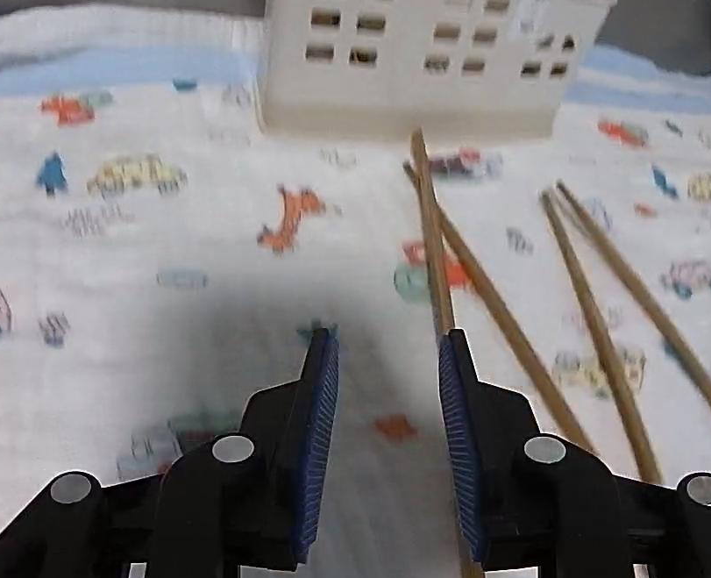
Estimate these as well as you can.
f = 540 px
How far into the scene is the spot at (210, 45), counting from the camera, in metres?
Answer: Roughly 0.31 metres from the viewpoint.
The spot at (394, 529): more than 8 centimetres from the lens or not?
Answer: Yes.
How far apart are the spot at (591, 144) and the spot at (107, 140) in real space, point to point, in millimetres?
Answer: About 309 millimetres apart.
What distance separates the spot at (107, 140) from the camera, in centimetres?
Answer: 26 centimetres from the camera.
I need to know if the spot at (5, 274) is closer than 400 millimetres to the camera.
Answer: Yes.
